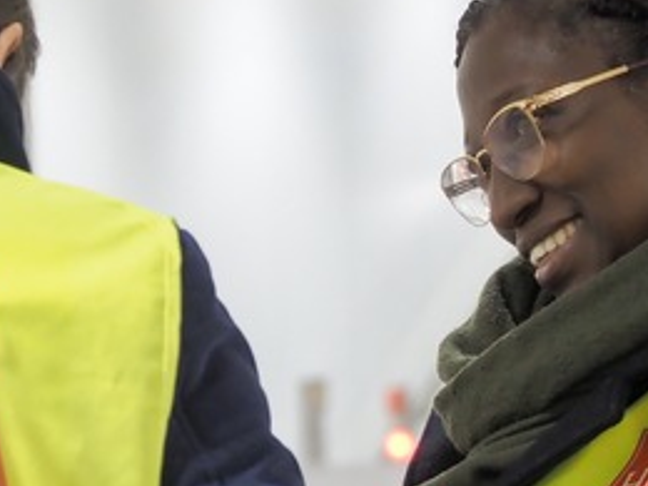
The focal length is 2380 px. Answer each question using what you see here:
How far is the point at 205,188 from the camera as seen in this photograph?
47.6 ft

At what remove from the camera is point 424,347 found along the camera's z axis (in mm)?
14493

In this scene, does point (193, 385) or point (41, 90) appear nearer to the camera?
point (193, 385)

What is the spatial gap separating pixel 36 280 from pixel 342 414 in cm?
1245

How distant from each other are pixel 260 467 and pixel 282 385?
12.5m

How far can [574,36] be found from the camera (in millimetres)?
2690

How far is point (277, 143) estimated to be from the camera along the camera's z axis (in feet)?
48.0

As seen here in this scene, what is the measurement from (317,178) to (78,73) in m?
1.59

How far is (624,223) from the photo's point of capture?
259cm

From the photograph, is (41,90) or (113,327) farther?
(41,90)

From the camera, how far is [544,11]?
274 centimetres

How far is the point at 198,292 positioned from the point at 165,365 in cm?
7

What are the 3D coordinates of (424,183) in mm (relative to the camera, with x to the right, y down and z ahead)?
(623, -368, 14691)

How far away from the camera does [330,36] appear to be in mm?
14716

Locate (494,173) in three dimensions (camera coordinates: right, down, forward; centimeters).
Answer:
(19, -8, 270)

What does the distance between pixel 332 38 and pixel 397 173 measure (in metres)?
0.93

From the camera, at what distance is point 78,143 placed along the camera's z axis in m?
14.4

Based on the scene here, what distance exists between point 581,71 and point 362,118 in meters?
12.0

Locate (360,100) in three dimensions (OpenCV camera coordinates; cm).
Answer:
(22, -88, 1470)

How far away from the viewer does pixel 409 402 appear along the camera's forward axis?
13873 millimetres
